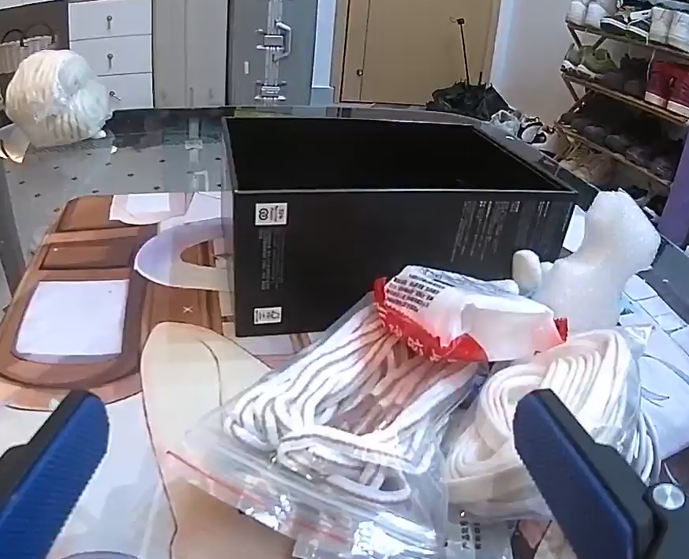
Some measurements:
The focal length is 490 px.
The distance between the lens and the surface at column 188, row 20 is 63 inches.
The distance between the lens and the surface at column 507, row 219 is 9 inches.
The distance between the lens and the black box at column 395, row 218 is 8 inches.
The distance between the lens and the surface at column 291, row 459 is 5 inches.
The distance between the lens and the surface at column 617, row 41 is 55 inches.
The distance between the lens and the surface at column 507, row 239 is 9 inches.
